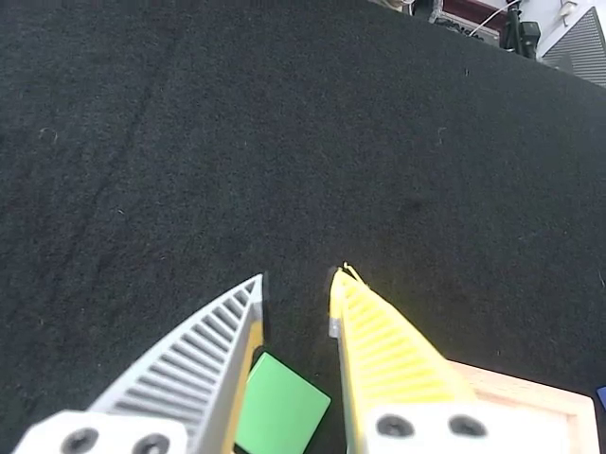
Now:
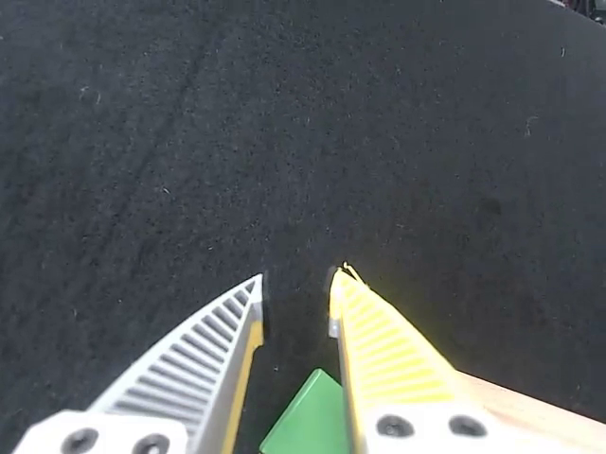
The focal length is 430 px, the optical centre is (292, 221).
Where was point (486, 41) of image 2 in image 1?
[398, 67]
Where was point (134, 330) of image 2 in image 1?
[97, 334]
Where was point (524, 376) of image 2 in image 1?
[449, 347]
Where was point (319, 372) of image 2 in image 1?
[265, 355]
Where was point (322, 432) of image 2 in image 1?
[269, 406]
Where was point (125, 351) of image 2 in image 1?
[89, 352]
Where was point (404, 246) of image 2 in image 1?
[337, 244]
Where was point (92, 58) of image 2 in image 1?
[49, 103]
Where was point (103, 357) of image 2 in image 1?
[69, 359]
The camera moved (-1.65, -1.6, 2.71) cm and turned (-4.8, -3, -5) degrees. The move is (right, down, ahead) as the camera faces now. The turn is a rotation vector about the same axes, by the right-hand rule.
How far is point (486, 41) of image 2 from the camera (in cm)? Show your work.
Match in image 1: (398, 67)
Lens distortion: small
With the camera's turn undone = (398, 67) rotated by (4.8, 3, 5) degrees = (442, 34)
Parallax in x = 442 − 486 = -44 px
Pixels from centre = 442 − 292 = 150 px
Depth = (focal length × move right − pixels from centre × move ahead) / parallax = (430 × (-1.65) − 150 × 2.71) / (-44) = (-709.5 − 406.5) / (-44) = -1116 / (-44) = 25.4 cm
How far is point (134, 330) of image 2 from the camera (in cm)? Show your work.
Match in image 1: (97, 334)
Lens distortion: small
With the camera's turn undone = (97, 334) rotated by (4.8, 3, 5) degrees = (119, 279)
Parallax in y = 279 − 330 = -51 px
Pixels from centre = 279 − 221 = 58 px
Depth = (focal length × move down − pixels from centre × move ahead) / parallax = (430 × (-1.6) − 58 × 2.71) / (-51) = (-688 − 157.18) / (-51) = -845.18 / (-51) = 16.6 cm
